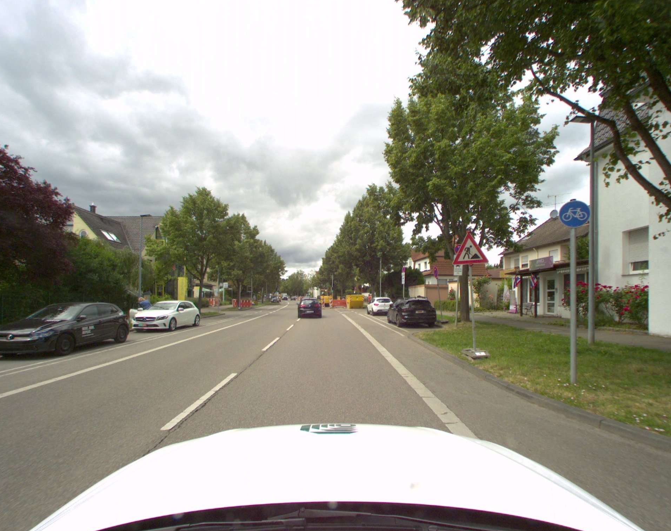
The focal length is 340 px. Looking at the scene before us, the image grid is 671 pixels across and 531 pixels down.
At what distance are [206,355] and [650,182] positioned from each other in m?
10.2

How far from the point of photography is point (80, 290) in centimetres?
1909

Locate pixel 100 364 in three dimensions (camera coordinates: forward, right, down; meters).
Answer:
(7.85, -5.69, 2.35)

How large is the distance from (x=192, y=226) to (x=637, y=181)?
24.7 metres

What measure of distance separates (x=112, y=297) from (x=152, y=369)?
63.3ft

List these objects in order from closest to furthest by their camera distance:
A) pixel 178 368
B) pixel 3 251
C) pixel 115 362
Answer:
1. pixel 178 368
2. pixel 115 362
3. pixel 3 251

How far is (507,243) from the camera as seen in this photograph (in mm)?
17217

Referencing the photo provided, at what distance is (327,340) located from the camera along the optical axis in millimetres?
11832

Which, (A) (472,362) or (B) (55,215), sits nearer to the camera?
(A) (472,362)

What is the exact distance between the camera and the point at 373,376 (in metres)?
6.50

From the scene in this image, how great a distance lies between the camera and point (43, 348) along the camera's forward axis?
8453 millimetres

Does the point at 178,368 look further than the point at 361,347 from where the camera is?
No

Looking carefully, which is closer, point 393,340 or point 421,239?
point 393,340

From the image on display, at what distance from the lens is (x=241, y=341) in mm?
11560

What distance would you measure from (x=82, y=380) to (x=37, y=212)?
14.0 metres

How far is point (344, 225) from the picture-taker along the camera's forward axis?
41.4m

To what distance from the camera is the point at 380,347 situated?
10.0 m

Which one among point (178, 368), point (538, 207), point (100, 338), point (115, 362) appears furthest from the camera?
point (538, 207)

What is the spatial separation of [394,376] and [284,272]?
5883cm

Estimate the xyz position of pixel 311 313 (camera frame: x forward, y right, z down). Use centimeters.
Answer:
(2333, -168, 329)

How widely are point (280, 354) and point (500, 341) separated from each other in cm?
661

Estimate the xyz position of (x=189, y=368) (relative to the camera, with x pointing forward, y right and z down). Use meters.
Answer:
(7.13, -3.19, 2.22)

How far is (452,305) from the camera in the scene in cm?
2649
